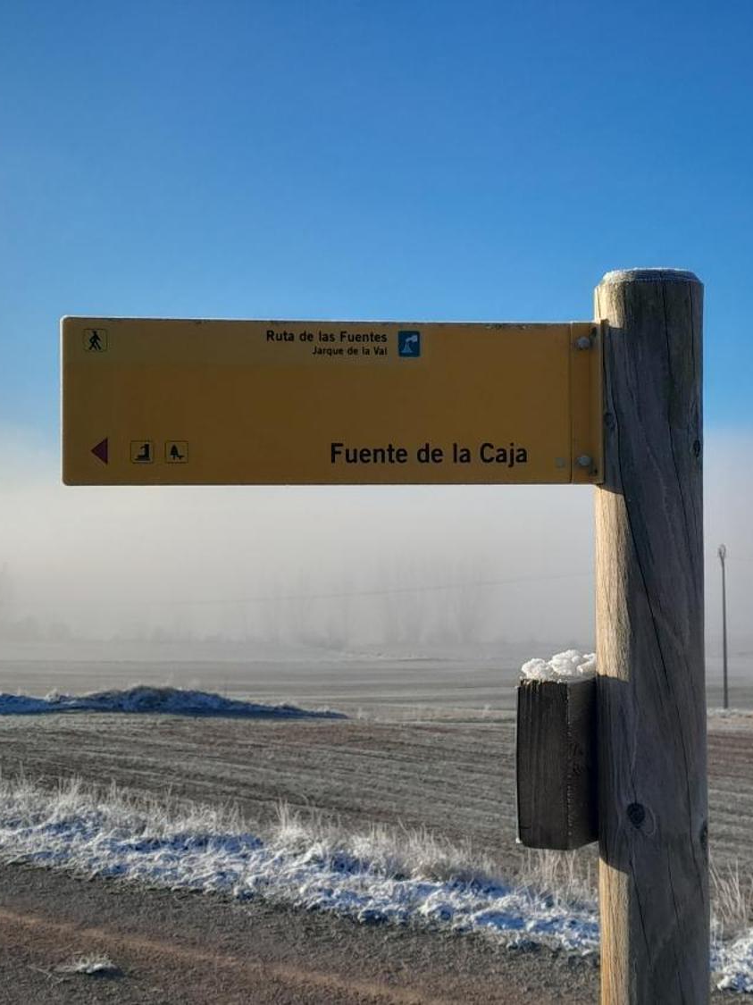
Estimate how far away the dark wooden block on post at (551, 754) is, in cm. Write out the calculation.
Edges: (555, 680), (557, 851)
Physical span ~ 38.2 cm
Span in pixels = sqrt((557 - 555)**2 + (851 - 680)**2) = 171 px
Focal length ~ 1220 px
Depth = focal length * physical span / span in pixels = 1220 * 38.2 / 171 = 272.5 cm
